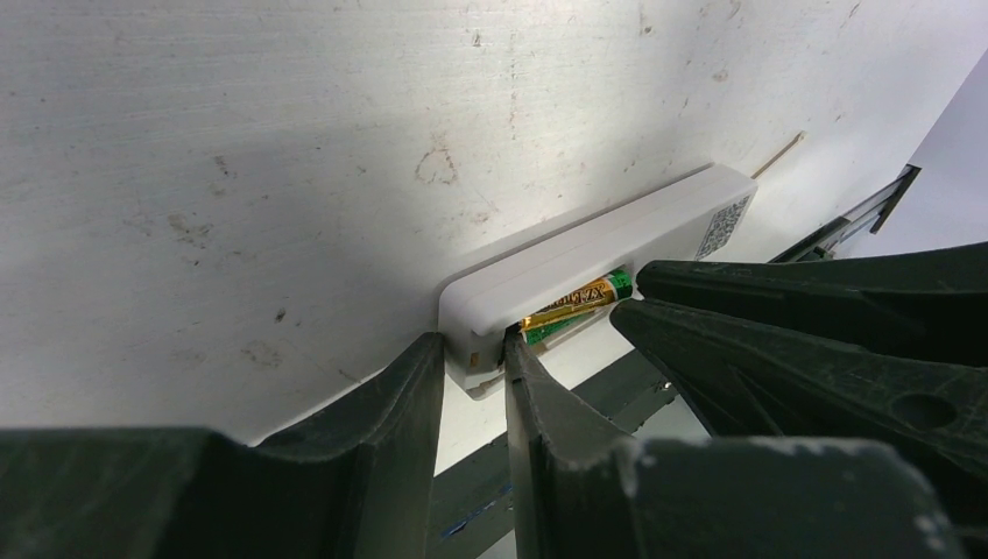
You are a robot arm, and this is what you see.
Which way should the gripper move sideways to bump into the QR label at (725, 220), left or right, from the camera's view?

right

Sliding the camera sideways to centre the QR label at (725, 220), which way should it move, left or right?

right

